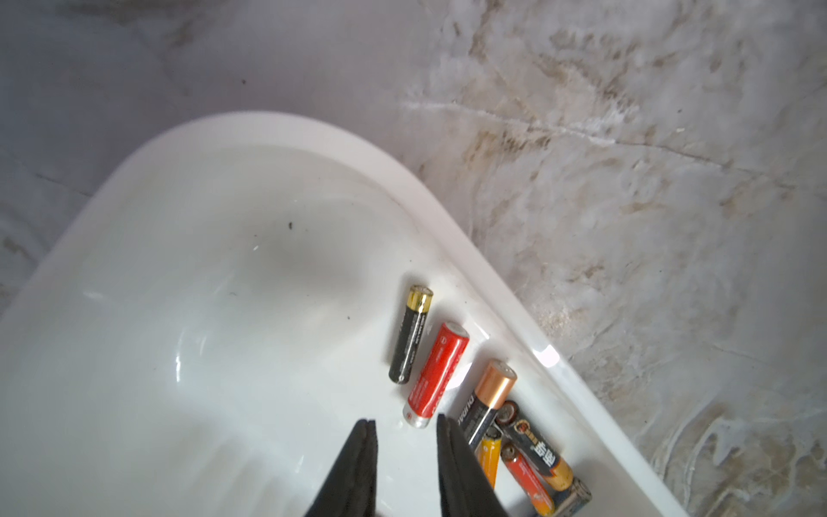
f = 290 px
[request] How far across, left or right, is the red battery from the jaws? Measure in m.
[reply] 0.013m right.
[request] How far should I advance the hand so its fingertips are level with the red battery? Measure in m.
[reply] 0.038m.
